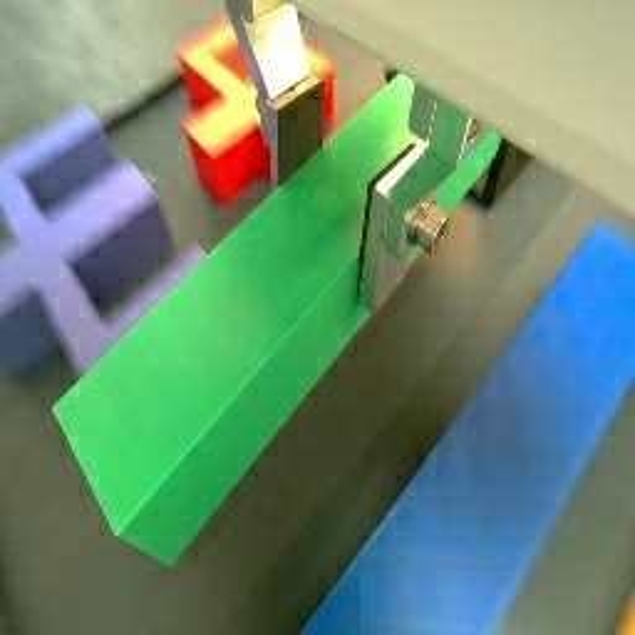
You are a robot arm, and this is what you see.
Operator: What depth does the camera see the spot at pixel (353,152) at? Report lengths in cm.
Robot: Estimated at 14.5 cm.
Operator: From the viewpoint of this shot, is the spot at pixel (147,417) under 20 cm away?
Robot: Yep.
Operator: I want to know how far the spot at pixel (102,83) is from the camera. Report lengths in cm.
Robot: Its depth is about 28.1 cm.
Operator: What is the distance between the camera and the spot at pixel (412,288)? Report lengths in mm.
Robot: Around 209 mm.
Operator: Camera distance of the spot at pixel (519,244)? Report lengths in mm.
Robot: 220 mm from the camera.
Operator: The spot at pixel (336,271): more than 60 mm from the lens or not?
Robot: Yep.
